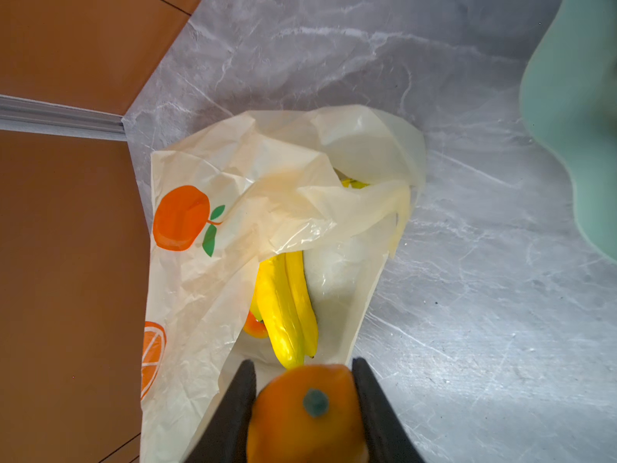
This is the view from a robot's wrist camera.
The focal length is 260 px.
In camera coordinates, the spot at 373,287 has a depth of 26.7 cm.
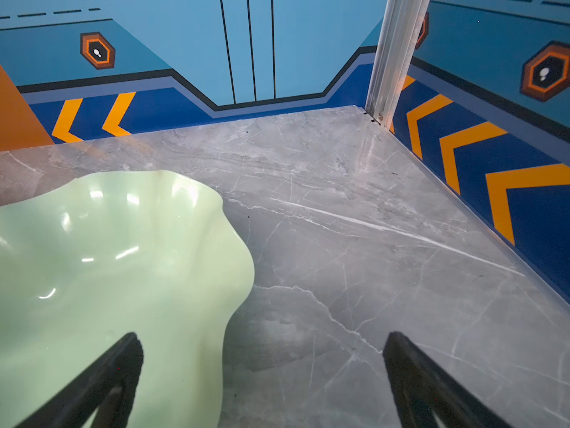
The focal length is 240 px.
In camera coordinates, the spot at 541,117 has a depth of 24.7 cm.
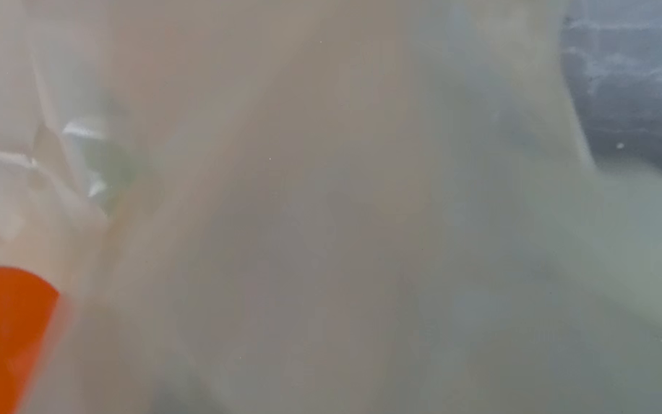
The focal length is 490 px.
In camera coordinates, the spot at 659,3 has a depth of 13.3 cm.
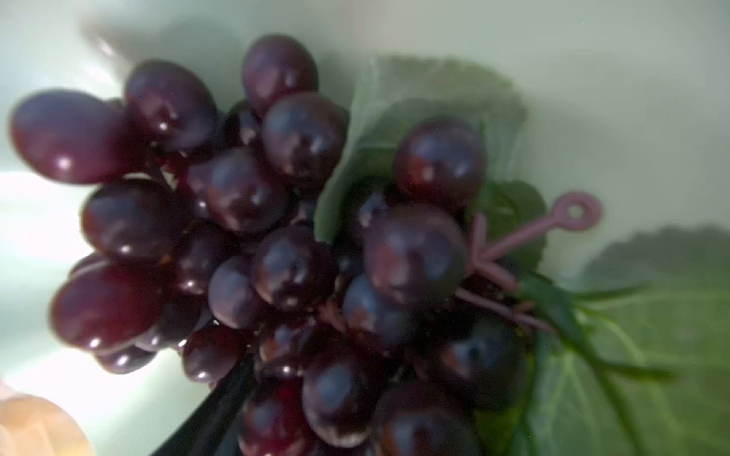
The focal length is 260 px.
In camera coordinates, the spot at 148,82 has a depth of 6.9 cm.
